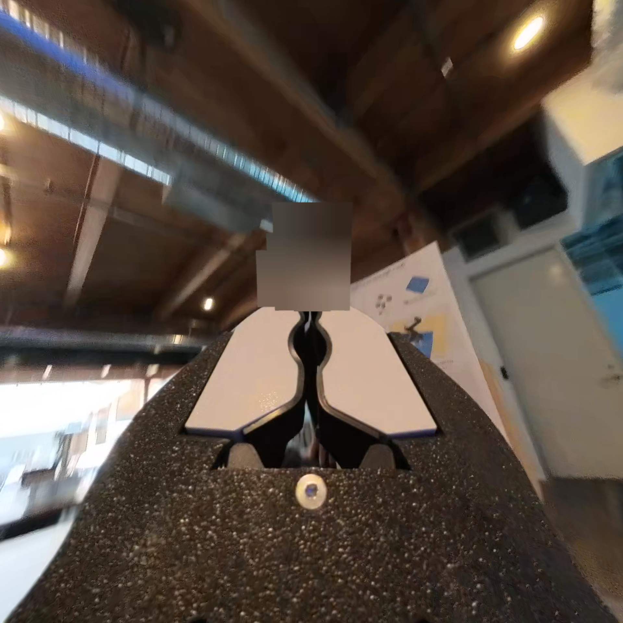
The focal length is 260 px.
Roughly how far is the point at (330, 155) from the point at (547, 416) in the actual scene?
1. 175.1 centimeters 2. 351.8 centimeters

2

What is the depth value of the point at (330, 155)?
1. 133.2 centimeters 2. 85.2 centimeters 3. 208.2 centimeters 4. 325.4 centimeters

3

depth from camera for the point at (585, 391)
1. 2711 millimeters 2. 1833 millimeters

1

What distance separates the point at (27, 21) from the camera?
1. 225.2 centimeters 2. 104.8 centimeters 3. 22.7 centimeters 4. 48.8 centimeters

2

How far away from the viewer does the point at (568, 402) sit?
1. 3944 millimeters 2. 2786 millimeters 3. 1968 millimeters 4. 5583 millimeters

2

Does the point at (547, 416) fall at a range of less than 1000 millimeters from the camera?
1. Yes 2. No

2

